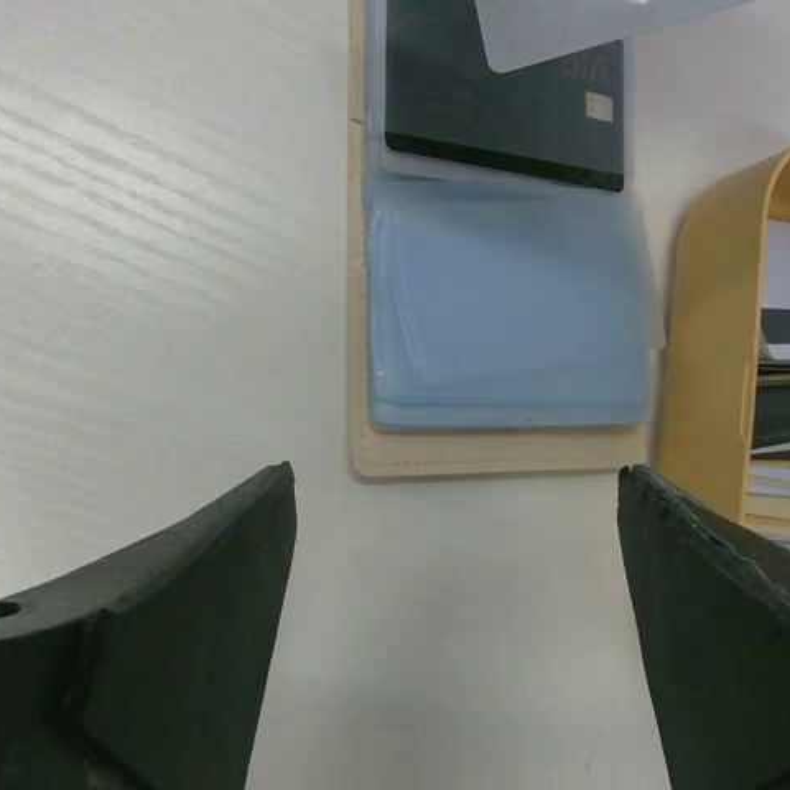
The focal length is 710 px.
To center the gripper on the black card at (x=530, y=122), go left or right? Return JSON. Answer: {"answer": "right"}
